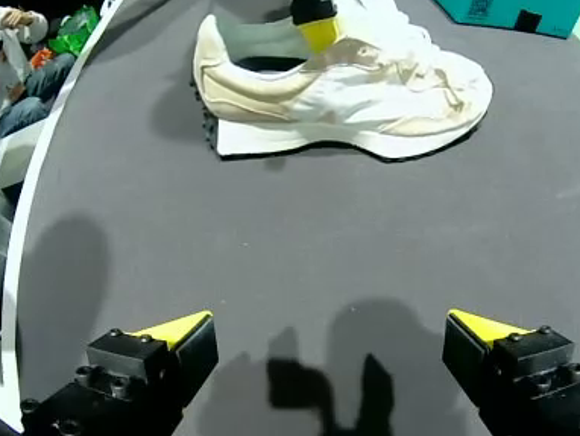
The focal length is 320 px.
For this image, determine the depth of the shoe at 371,96. (Unit: centimetres) Round it. Say it as you would aloud.
twenty-four centimetres

Camera distance of the spot at pixel 233,322? (Unit: centimetres) Round it. Say it as you would aloud.
twenty-three centimetres

Assess if the spot at pixel 521,170 is at a larger distance from the camera than the spot at pixel 351,401.
yes

What's the z-distance of the spot at pixel 75,277 from the camera? (Unit: centimetres) Round it. Say it as you would aloud.
twenty-six centimetres

Is it more than 3 centimetres from the camera to the spot at pixel 510,359?
yes

Give me the depth of the spot at pixel 90,234. (Unit: centimetres) Round it. Say it as you would aloud.
twenty-eight centimetres

Depth of the spot at pixel 116,201 from the viewer? (Unit: centimetres) Round it. Say it as you would aloud.
twenty-nine centimetres

